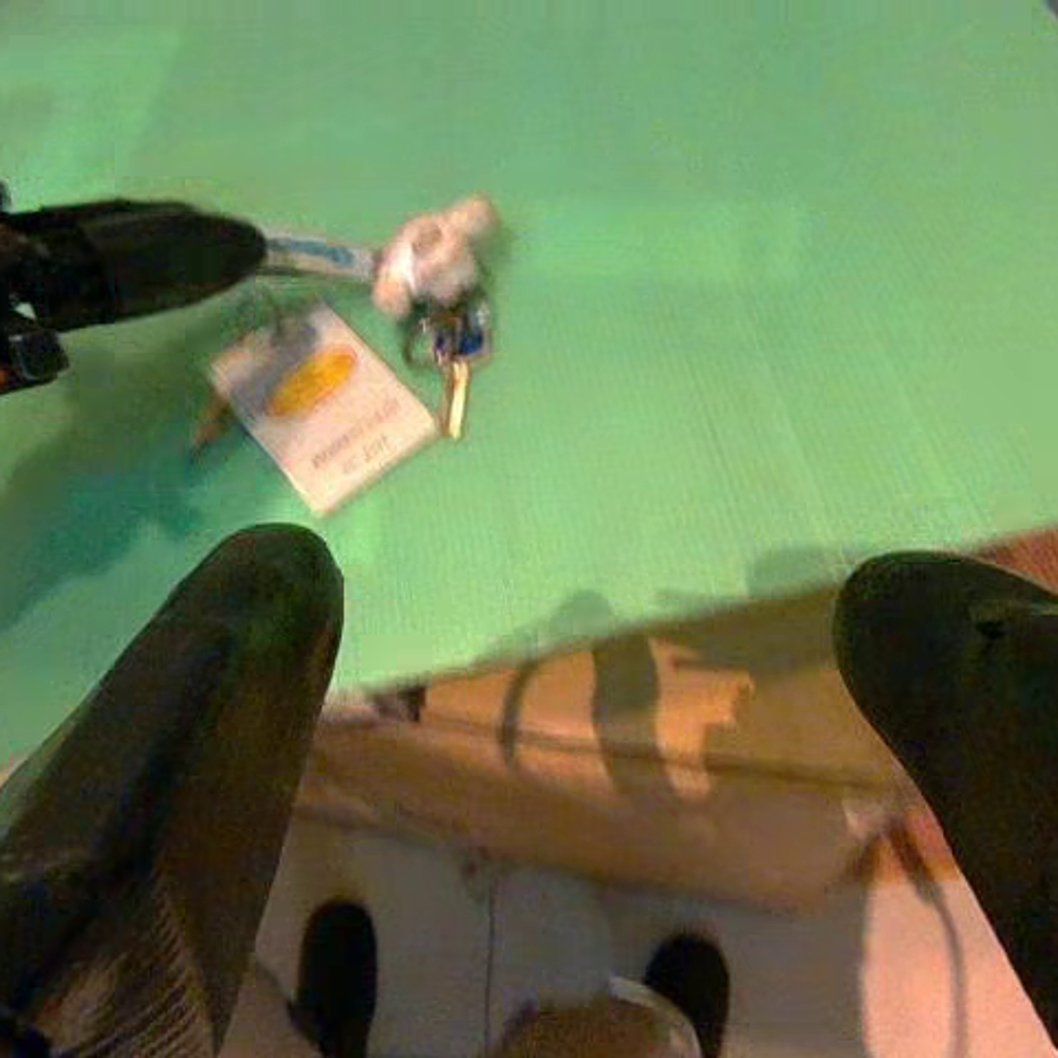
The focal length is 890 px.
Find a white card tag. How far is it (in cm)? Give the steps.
Pixel: (325, 406)
Opposite edges: (265, 447), (376, 357)
Apparent size = √((376 - 265)² + (447 - 357)²) = 143 px
Physical size ≈ 5.0 cm
Distance from the camera = focal length × physical size / apparent size = 890 × 5.0 / 143 = 31.1 cm
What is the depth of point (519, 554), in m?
0.268
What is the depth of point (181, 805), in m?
0.061
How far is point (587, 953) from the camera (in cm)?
70.2
